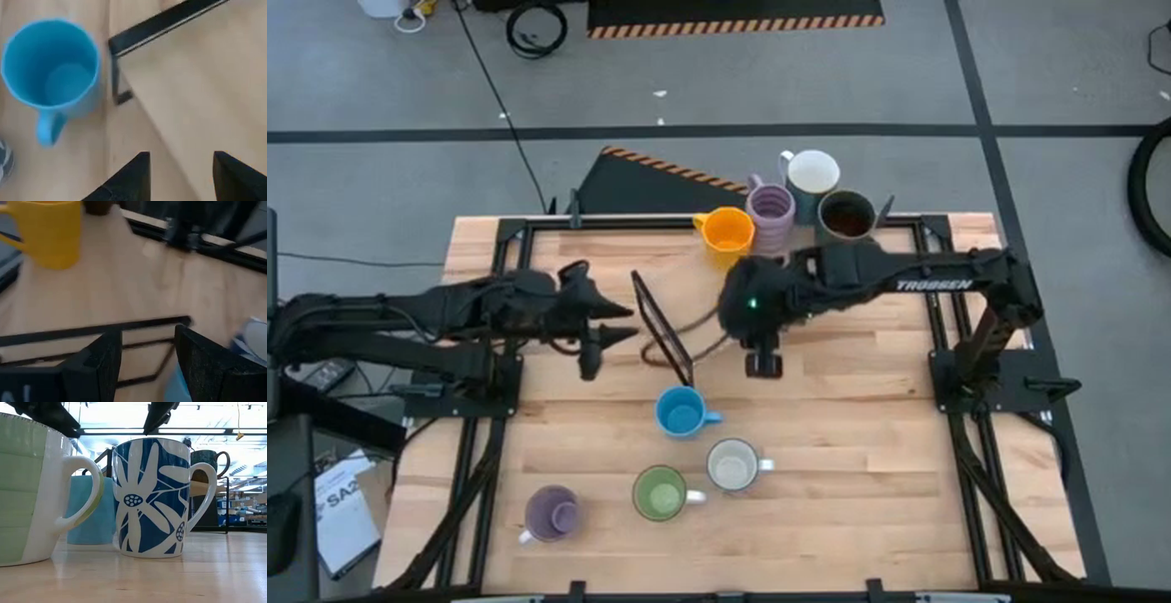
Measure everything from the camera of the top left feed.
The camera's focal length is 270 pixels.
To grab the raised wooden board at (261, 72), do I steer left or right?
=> right
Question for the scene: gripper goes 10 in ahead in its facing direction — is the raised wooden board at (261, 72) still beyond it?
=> no
